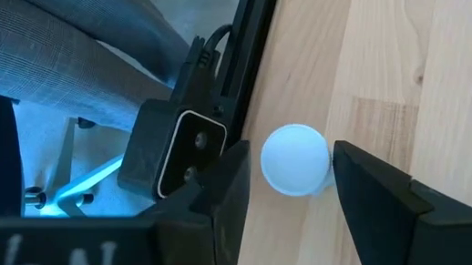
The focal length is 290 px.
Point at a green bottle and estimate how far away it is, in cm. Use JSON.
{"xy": [296, 158], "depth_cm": 10.5}
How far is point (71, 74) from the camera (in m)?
0.503
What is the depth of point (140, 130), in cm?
13.4
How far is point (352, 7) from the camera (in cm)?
17.8
